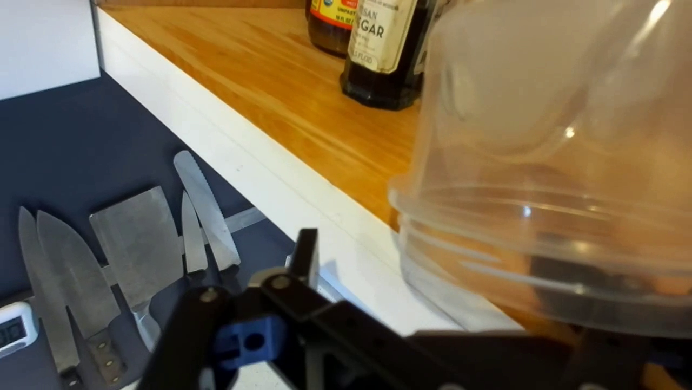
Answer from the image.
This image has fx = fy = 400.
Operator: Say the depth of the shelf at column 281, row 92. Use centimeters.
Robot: Maybe 25.1 centimeters.
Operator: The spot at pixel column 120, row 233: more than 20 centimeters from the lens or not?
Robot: yep
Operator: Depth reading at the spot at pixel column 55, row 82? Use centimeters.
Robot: That's 29.3 centimeters.
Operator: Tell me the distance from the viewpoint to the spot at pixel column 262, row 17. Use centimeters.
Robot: Somewhere near 37.5 centimeters.
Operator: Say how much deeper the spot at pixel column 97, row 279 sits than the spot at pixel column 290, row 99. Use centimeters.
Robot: 20.3 centimeters farther.
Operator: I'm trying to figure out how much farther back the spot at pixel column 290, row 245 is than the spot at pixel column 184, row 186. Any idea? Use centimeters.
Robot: About 28.9 centimeters.
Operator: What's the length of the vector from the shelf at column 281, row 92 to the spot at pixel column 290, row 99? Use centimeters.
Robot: That's roughly 1.1 centimeters.
